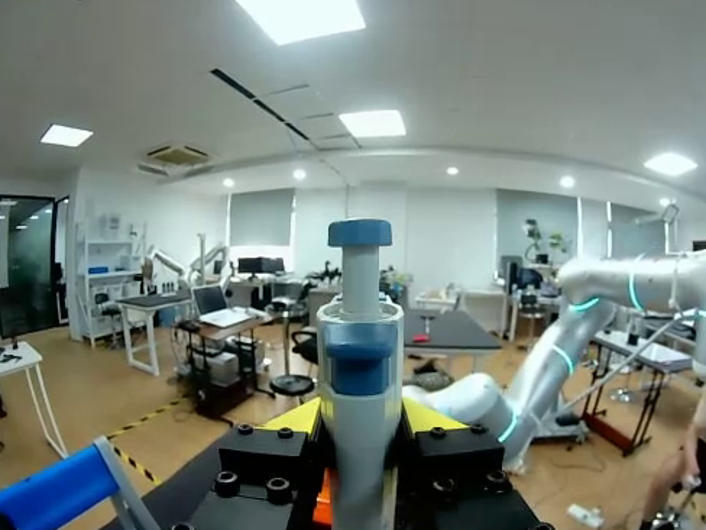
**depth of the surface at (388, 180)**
5.184 m

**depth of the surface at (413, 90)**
2.233 m

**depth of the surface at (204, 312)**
2.114 m

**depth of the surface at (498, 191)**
4.866 m

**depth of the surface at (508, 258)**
4.834 m

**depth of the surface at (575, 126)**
2.193 m

